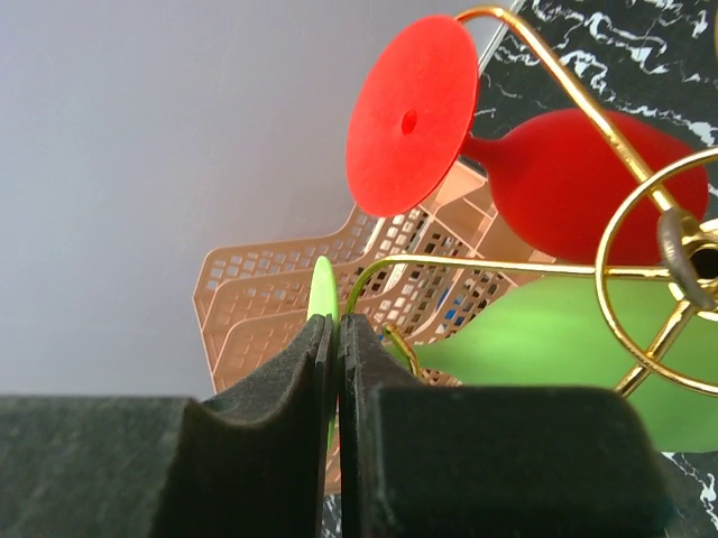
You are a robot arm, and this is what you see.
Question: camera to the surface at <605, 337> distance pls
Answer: 6.1 inches

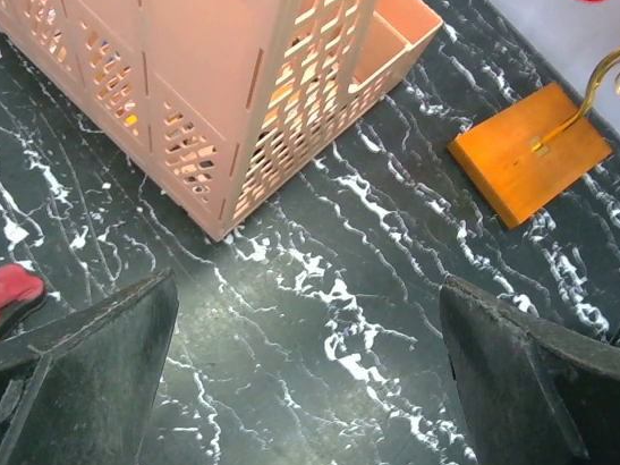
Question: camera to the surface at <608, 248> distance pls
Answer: 21.0 inches

